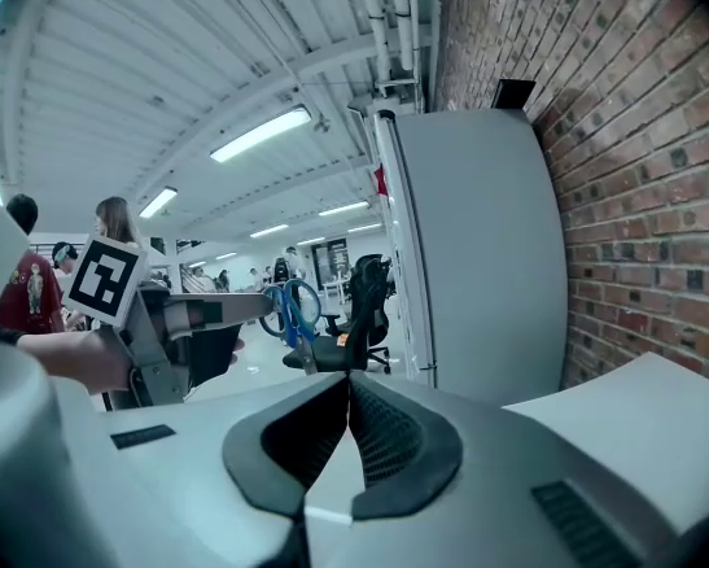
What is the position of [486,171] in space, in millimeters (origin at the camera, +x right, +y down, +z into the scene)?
(398, -332, 474)

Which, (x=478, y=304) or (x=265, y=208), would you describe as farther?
(x=265, y=208)

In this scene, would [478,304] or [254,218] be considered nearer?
[478,304]

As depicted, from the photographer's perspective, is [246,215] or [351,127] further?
[246,215]

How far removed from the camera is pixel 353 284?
1628mm

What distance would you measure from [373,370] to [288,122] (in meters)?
2.505

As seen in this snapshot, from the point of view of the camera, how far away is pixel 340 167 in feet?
9.915

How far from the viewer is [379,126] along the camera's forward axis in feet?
1.689

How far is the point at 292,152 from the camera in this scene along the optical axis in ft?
8.095

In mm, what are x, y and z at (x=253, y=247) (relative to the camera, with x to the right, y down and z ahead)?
(-2306, -833, 4120)

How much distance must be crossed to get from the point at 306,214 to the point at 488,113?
4111 mm

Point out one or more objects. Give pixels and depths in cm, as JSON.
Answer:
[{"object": "scissors", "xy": [289, 310], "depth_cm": 21.7}]

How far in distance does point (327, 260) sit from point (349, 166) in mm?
1949

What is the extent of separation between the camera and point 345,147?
2.600 meters

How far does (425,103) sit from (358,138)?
1.170 metres

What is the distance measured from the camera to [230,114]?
137.9cm

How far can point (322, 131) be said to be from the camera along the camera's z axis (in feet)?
5.469

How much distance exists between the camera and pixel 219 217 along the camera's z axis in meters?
3.718
